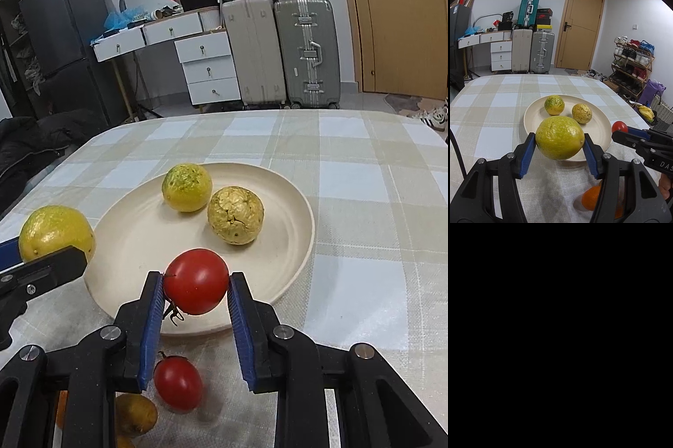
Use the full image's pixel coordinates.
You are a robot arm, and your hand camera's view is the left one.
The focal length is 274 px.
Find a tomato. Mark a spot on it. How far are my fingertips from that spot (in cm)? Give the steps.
Where the fingertips would meet: at (197, 290), depth ≈ 12.9 cm
Tomato: at (196, 280), depth ≈ 10.7 cm
Forward = object depth − fingertip depth = 10.7 − 12.9 = -2.2 cm
Right of the fingertips ≈ -0.1 cm
Down from the fingertips ≈ -1.1 cm
Total distance = √(forward² + right² + down²) = √((-2.2)² + (-0.1)² + (-1.1)²) = 2.5 cm
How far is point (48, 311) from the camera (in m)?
0.218
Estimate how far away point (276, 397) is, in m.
0.128
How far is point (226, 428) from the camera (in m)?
0.120
